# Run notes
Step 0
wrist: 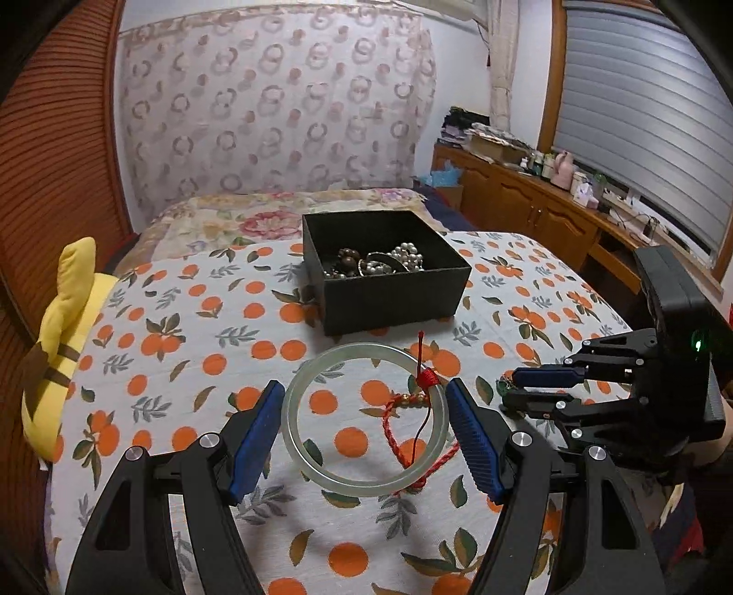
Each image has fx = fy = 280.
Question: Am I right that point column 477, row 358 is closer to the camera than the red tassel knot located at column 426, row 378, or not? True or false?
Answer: False

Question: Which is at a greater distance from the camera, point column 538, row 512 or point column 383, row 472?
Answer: point column 383, row 472

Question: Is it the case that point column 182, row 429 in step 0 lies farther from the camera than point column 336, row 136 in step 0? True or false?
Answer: False

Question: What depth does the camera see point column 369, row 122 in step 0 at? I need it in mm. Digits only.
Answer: 1736

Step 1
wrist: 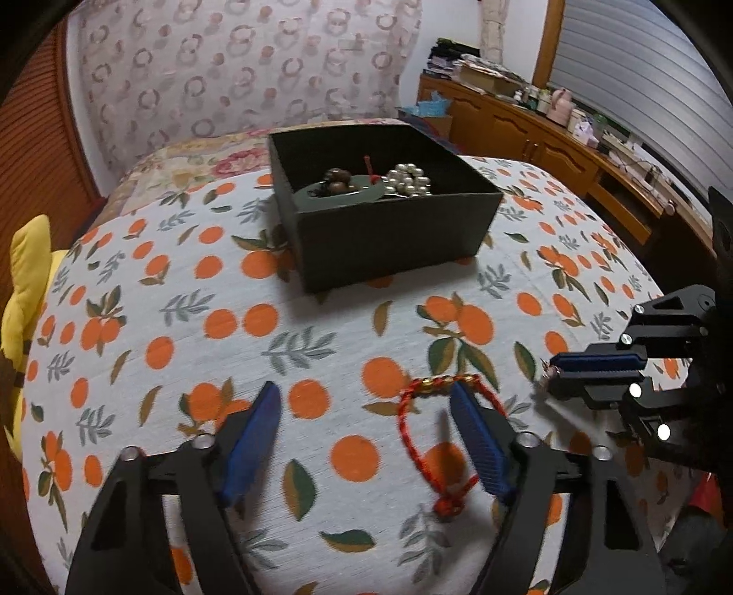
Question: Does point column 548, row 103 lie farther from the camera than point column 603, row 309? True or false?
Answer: True

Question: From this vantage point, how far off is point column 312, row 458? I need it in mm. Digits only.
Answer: 109

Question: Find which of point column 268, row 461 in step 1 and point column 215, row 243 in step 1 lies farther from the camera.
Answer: point column 215, row 243 in step 1

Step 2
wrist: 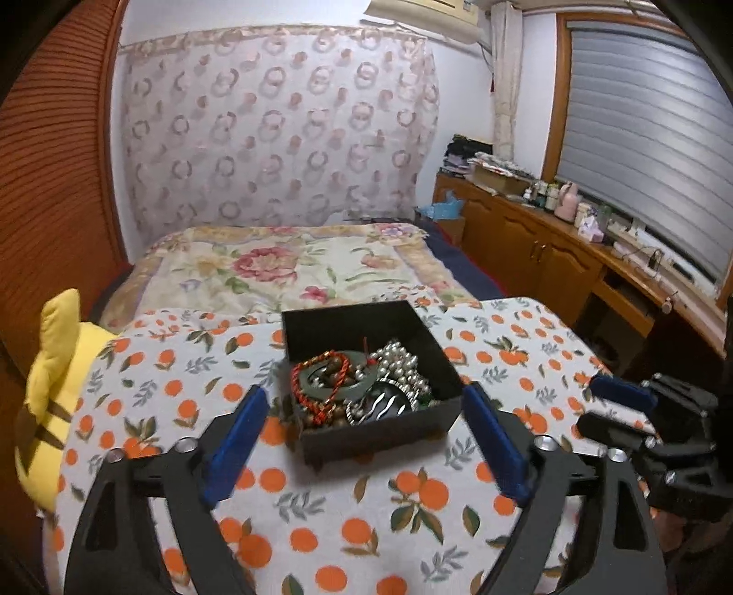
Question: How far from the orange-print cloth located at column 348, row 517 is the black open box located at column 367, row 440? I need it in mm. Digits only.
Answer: 62

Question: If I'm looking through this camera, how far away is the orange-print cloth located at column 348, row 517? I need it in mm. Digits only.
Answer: 161

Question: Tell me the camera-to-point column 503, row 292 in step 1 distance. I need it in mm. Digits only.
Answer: 178

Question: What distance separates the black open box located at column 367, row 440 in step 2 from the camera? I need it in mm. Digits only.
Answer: 186

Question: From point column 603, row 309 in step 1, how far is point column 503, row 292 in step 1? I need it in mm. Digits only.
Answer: 114

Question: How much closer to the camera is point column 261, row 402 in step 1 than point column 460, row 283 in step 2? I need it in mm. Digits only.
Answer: 927

